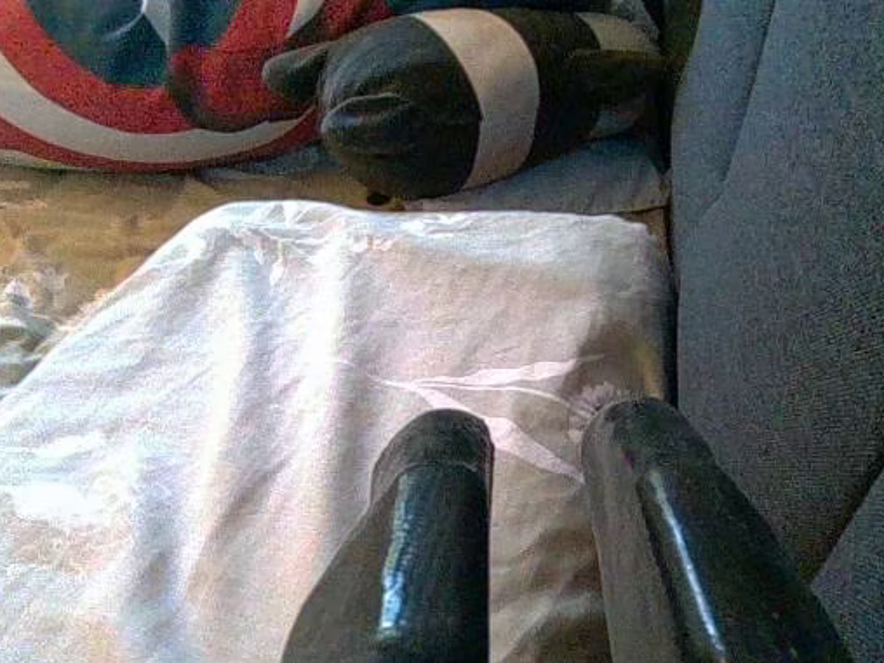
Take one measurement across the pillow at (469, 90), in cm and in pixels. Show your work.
Physical span ≈ 29.9 cm
Edge pixels: (323, 138), (643, 34)
Span in the image = √((643 - 323)² + (138 - 34)²) = 336 px
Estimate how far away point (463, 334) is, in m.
0.372
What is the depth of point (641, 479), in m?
0.075
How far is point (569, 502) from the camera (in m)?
0.306
